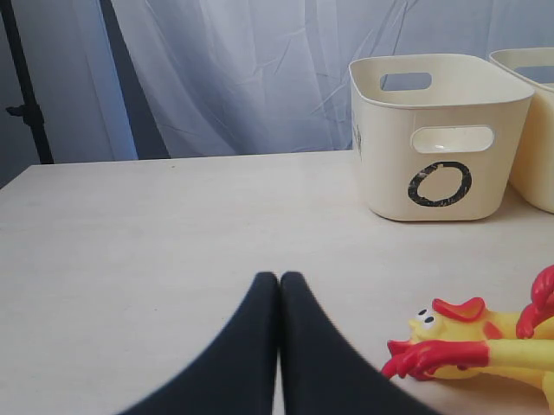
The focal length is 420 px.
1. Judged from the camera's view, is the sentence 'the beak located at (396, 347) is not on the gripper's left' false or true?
true
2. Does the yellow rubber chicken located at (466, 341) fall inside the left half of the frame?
no
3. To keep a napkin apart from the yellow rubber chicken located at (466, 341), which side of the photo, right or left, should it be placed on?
left
